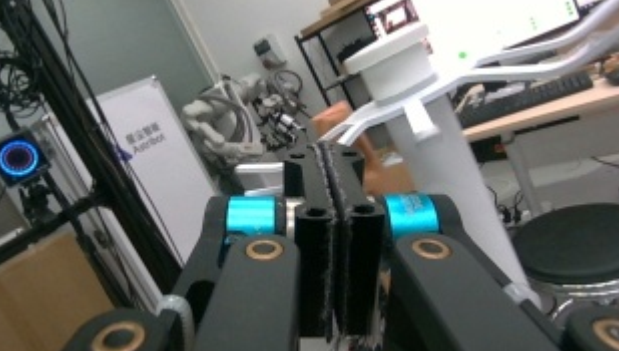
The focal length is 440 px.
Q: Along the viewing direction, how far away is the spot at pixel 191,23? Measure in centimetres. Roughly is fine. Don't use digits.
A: three hundred fifty-seven centimetres
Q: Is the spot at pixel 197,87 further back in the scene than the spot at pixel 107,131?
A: yes
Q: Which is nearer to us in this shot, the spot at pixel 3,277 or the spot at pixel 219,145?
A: the spot at pixel 3,277
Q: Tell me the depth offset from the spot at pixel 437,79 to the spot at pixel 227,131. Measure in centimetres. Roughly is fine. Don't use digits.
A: two hundred seventy-six centimetres
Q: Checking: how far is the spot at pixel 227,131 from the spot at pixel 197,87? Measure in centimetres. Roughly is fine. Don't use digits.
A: eighty-nine centimetres
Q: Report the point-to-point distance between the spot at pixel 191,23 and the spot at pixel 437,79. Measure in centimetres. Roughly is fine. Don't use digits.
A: three hundred eighty-one centimetres
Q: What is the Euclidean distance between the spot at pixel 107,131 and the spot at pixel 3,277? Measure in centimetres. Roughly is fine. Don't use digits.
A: eighty-eight centimetres
